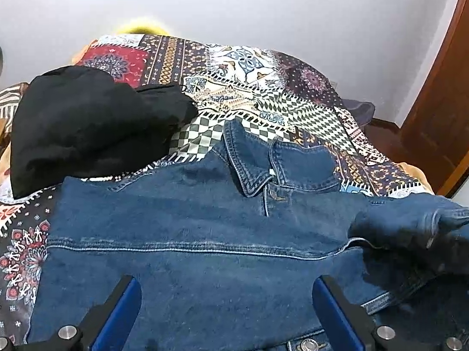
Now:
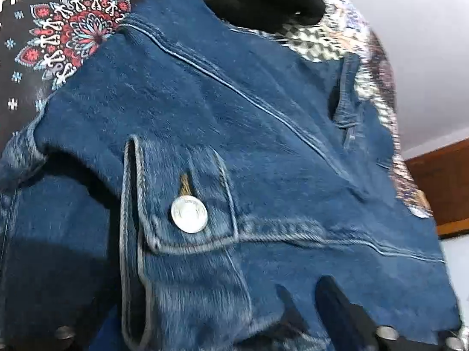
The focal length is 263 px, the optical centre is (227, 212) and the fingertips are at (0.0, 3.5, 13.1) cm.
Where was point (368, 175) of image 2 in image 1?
[309, 212]
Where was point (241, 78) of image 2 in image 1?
[132, 235]
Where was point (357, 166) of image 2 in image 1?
[289, 215]
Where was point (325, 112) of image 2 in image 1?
[232, 195]
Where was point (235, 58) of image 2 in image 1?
[125, 218]
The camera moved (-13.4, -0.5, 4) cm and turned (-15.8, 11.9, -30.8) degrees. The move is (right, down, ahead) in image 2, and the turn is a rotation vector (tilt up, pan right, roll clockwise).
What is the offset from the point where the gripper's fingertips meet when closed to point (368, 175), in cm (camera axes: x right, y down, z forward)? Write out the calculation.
Same point in image 1: (309, 212)
Lens distortion: too large to triangulate
Depth by eye ≈ 30.7 cm
Right of the camera ≈ 18.5 cm
Down from the camera ≈ -4.9 cm
From the fingertips = (right, down, depth) - fingertips = (18.5, -4.9, 30.7) - (0.0, 3.5, 13.1) = (18.5, -8.4, 17.6) cm
Between the fingers? no
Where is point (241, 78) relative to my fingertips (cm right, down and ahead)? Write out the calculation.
Same point in image 1: (132, 235)
Lens distortion: large, but it mostly cancels out here
Without the rotation = (132, 235) rotated by (15.8, -11.9, 30.8) degrees = (83, 87)
Shift in x = 83 - 241 = -158 px
Pixels from centre = 83 - 227 = -144 px
Depth = (focal length * move right - pixels from centre * move ahead) / shift = (263 * (-13.4) - (-144) * 4) / (-158) = (-3524.2 - (-576)) / (-158) = -2948.2 / (-158) = 18.7 cm
Right of the camera ≈ 1.1 cm
Down from the camera ≈ -10.6 cm
From the fingertips = (right, down, depth) - fingertips = (1.1, -10.6, 18.7) - (0.0, 3.5, 13.1) = (1.1, -14.1, 5.6) cm
Between the fingers? no
